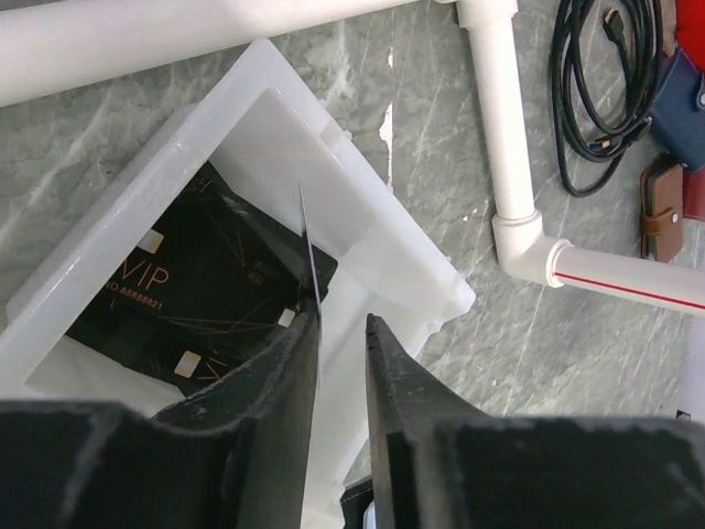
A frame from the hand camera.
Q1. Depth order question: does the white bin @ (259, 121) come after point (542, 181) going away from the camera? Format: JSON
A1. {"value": false}

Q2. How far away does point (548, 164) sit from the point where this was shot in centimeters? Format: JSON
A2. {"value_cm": 37.2}

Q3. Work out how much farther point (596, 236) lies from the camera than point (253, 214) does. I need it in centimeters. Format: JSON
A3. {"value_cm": 22.6}

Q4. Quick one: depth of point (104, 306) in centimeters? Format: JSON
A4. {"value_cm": 18.7}

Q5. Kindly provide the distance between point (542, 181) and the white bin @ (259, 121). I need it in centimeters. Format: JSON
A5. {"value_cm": 28.2}

